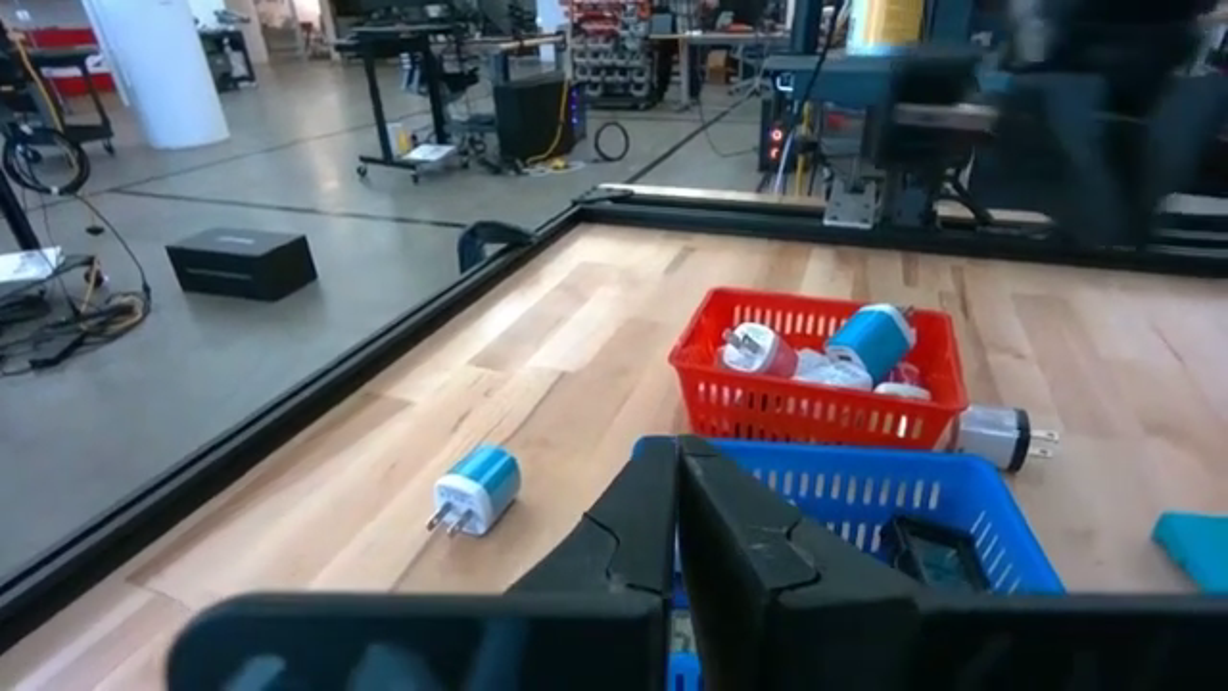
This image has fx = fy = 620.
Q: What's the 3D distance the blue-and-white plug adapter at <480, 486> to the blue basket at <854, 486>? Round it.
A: Roughly 7 in.
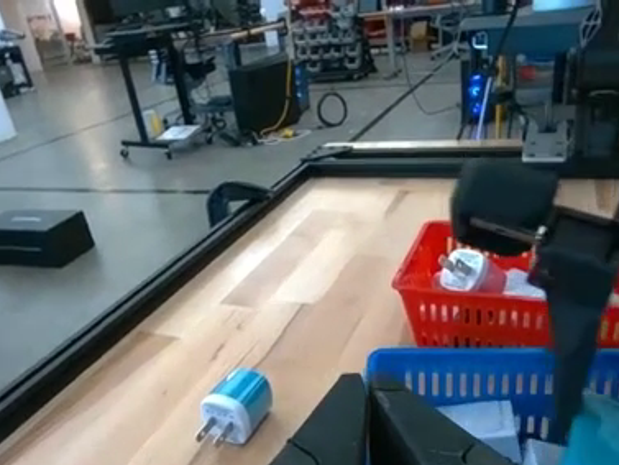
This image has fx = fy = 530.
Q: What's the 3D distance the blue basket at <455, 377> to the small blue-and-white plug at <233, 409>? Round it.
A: Roughly 5 in.
